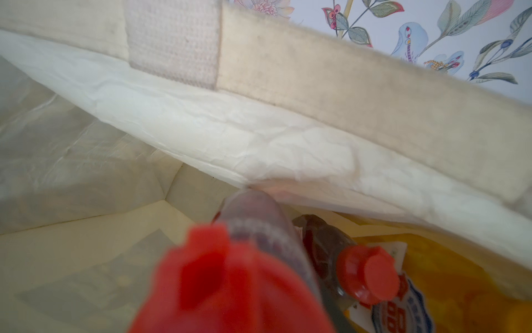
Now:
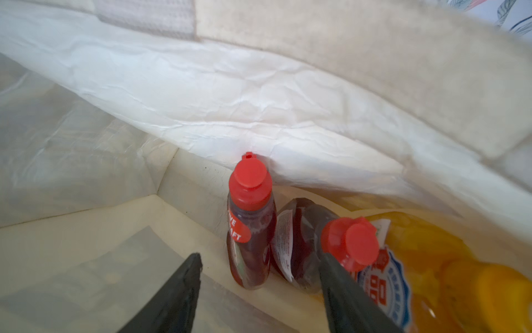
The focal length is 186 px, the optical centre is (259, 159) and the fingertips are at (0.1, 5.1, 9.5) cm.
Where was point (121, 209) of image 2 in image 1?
[131, 214]
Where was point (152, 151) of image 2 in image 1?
[161, 158]
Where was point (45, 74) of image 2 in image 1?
[73, 101]
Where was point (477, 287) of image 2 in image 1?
[506, 327]
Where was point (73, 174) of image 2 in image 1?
[87, 182]
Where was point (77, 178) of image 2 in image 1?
[90, 185]
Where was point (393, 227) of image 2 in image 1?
[410, 252]
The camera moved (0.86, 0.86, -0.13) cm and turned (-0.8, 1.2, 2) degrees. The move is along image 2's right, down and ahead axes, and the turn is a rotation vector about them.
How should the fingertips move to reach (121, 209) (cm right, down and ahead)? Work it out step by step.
In image 1: (131, 214)
Lens distortion: small
Corrected for the turn = (131, 214) rotated by (0.8, -1.2, -2) degrees = (128, 217)
Shift in y = 217 - 209 = 8 px, too small to triangulate
Depth by eye ≈ 22.6 cm
Right of the camera ≈ -16.8 cm
Down from the camera ≈ 5.6 cm
Offset = (right, down, depth) - fingertips = (-16.8, 5.6, 22.6) - (0.1, 5.1, 9.5) = (-16.9, 0.5, 13.1) cm
Is that point where the fingertips would close? no
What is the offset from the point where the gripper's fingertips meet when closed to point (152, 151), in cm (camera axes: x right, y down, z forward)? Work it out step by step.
In image 1: (161, 158)
Lens distortion: small
Corrected for the turn = (161, 158) rotated by (0.8, -1.2, -2) degrees = (156, 159)
Shift in y = 159 - 151 = 8 px, too small to triangulate
Depth by eye ≈ 24.6 cm
Right of the camera = (x - centre x) * depth / focal length = (152 - 259) * 24.6 / 186 = -14.2 cm
Down from the camera = (y - centre y) * depth / focal length = (151 - 159) * 24.6 / 186 = -1.1 cm
Offset = (right, down, depth) - fingertips = (-14.2, -1.1, 24.6) - (0.1, 5.1, 9.5) = (-14.3, -6.2, 15.1) cm
Is that point where the fingertips would close? no
